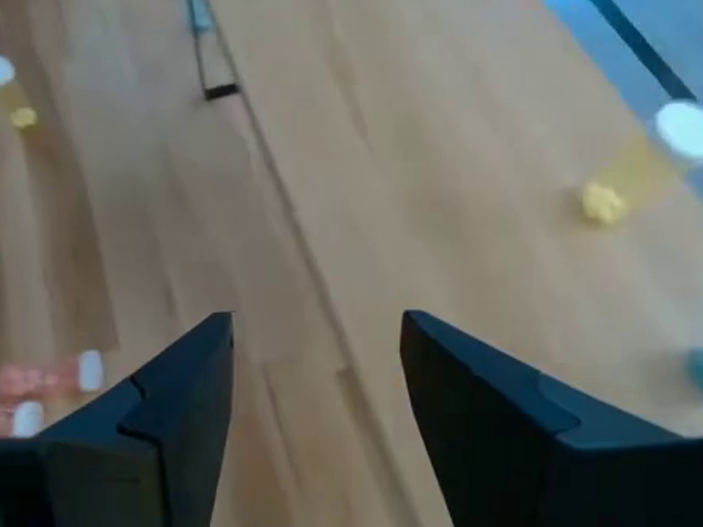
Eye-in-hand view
<question>In the image, does the gripper appear to the left of the pink bottle at <75, 376>? Return JSON.</question>
<answer>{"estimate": false}</answer>
<question>From the camera's view, to reach the yellow bottle at <651, 163>, which way must the pink bottle at <75, 376> travel horizontally? Return JSON.</question>
<answer>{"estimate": "right"}</answer>
<question>How should the gripper move sideways to get away from the white cap at <694, 131>: to the left or to the right? Return JSON.</question>
<answer>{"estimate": "left"}</answer>
<question>Is the pink bottle at <75, 376> supposed to come closer to the camera or go farther from the camera to get to the yellow bottle at <651, 163>? Return JSON.</question>
<answer>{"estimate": "closer"}</answer>
<question>To get to the pink bottle at <75, 376>, what vertical direction in the photo does the white cap at <694, 131> need to move in? Return JSON.</question>
<answer>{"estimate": "down"}</answer>
<question>fingertips past the white cap at <694, 131> after moving the gripper 0.14 m forward? Return JSON.</question>
<answer>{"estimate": true}</answer>
